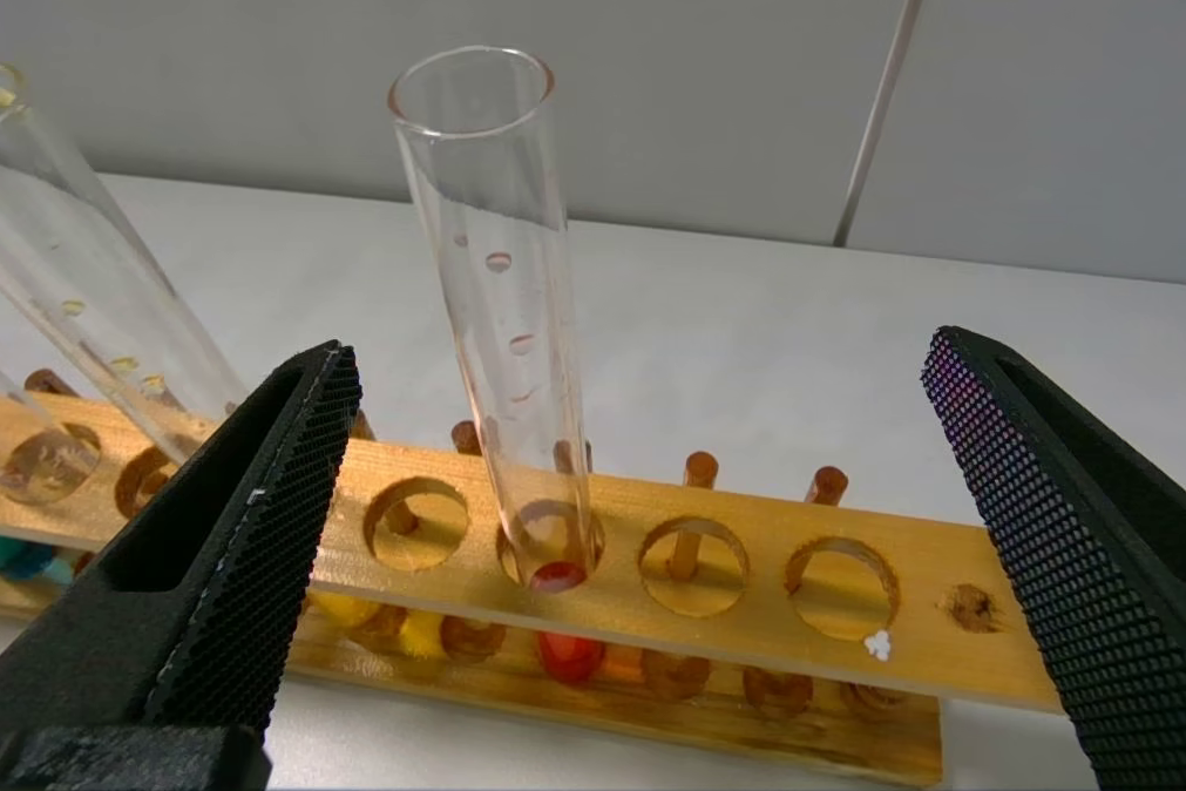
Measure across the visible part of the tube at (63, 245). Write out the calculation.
Physical size ~ 1.8 cm
Endpoints: (10, 299), (111, 198)
Size in pixels = sqrt((111 - 10)**2 + (299 - 198)**2) = 143 px
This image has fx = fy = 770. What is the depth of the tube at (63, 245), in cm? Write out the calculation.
Depth = focal length * physical size / size in pixels = 770 * 1.8 / 143 = 9.7 cm
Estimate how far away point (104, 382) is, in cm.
11.6
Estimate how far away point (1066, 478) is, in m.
0.089
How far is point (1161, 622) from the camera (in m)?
0.072
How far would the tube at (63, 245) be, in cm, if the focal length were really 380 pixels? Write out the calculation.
Depth = focal length * physical size / size in pixels = 380 * 1.8 / 143 = 4.8 cm
